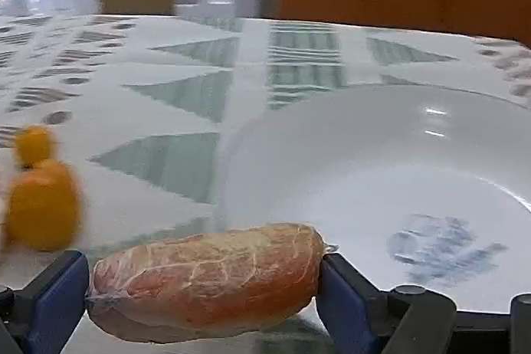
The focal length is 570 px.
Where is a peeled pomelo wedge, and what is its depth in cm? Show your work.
Pixel: (208, 283)
Endpoints: (88, 303), (319, 270)
Apparent size = sqrt((319 - 88)^2 + (303 - 270)^2) = 233 px
Real size ≈ 5.2 cm
Distance = focal length * real size / apparent size = 570 * 5.2 / 233 = 12.7 cm
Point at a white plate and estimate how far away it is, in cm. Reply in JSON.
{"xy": [441, 172], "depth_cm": 29.7}
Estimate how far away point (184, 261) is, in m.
0.12
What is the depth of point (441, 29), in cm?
74.2
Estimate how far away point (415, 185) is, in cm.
29.2
